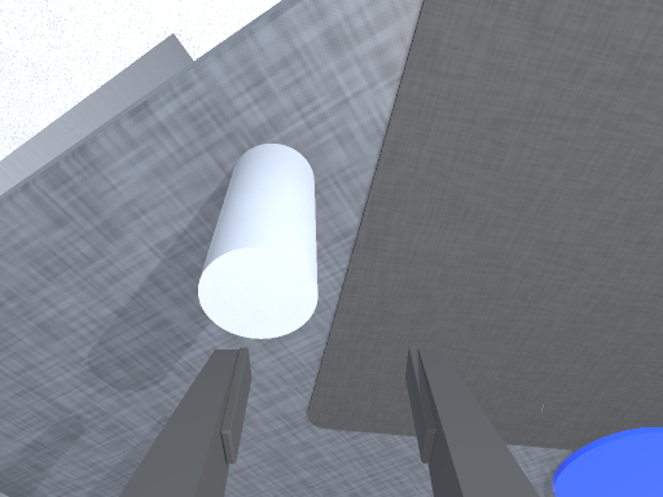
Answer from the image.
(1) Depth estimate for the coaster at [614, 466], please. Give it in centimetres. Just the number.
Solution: 32.0
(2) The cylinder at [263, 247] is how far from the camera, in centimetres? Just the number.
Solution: 12.2
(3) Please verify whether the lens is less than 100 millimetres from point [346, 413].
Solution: nope
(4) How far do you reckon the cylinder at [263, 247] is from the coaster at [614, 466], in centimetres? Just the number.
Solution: 32.9
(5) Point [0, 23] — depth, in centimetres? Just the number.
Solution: 98.7
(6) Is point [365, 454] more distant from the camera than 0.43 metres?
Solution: nope
